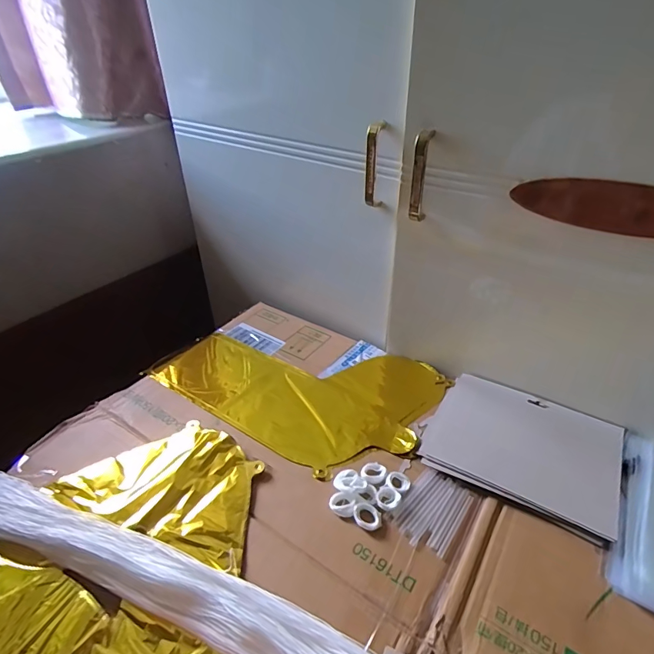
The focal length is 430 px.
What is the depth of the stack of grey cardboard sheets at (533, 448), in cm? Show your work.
Edge pixels: (427, 422), (619, 512)
Physical size: about 25.2 cm
Size in the image = sqrt((619 - 427)^2 + (512 - 422)^2) = 212 px
Distance from the camera = focal length * physical size / size in the image = 430 * 25.2 / 212 = 51.1 cm
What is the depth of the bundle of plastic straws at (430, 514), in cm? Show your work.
Edge pixels: (449, 477), (413, 545)
Physical size: about 8.0 cm
Size in the image = sqrt((449 - 413)^2 + (545 - 477)^2) = 77 px
Distance from the camera = focal length * physical size / size in the image = 430 * 8.0 / 77 = 44.7 cm
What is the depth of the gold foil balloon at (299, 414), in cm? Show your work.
Edge pixels: (149, 371), (433, 408)
Physical size: about 40.5 cm
Size in the image = sqrt((433 - 149)^2 + (408 - 371)^2) = 286 px
Distance from the camera = focal length * physical size / size in the image = 430 * 40.5 / 286 = 60.9 cm
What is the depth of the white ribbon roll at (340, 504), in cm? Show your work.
Edge pixels: (328, 504), (355, 504)
Physical size: about 2.9 cm
Size in the image = 355 - 328 = 27 px
Distance from the camera = focal length * physical size / size in the image = 430 * 2.9 / 27 = 46.2 cm
